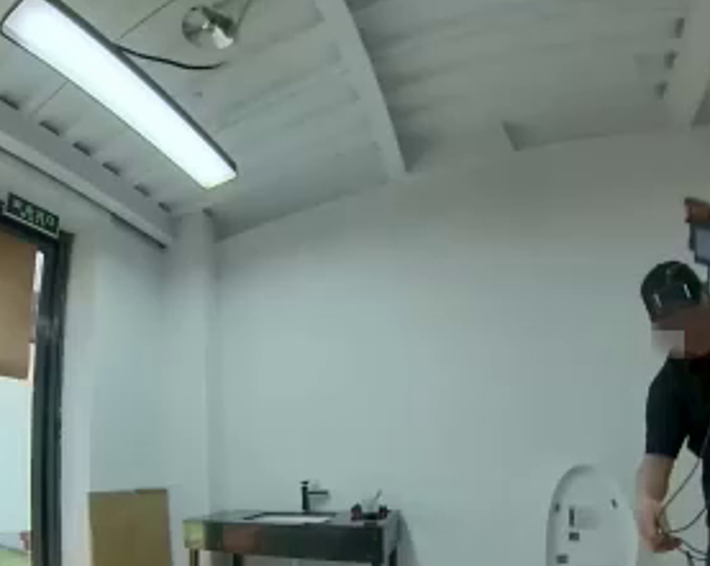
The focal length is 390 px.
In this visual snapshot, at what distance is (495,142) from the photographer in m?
2.480

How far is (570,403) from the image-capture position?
1.826 metres

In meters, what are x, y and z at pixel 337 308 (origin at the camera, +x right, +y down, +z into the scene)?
(-0.100, 0.144, 2.318)

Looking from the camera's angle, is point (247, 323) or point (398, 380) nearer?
point (398, 380)

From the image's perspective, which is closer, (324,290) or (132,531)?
(132,531)

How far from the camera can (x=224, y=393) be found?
90.08 inches

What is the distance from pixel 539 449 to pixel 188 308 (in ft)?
7.099

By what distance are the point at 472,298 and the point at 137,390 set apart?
1.942 m

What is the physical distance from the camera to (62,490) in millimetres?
1430

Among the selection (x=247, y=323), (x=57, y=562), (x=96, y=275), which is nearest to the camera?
(x=57, y=562)

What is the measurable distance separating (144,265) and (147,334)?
0.515 m

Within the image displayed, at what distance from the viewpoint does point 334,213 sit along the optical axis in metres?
2.585

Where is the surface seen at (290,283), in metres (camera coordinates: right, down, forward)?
(-0.390, -0.008, 2.474)

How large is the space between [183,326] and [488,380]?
1822 mm

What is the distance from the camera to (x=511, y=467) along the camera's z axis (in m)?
1.769

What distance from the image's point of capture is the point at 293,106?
2.168m

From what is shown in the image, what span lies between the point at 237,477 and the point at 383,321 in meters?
1.262

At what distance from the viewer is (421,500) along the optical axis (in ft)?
5.880

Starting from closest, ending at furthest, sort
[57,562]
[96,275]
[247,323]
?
[57,562], [96,275], [247,323]

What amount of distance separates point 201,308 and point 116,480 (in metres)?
1.211

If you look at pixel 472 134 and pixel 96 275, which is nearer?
pixel 96 275

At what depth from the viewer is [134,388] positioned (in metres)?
1.949

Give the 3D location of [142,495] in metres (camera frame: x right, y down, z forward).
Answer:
(-1.142, 1.148, 1.688)
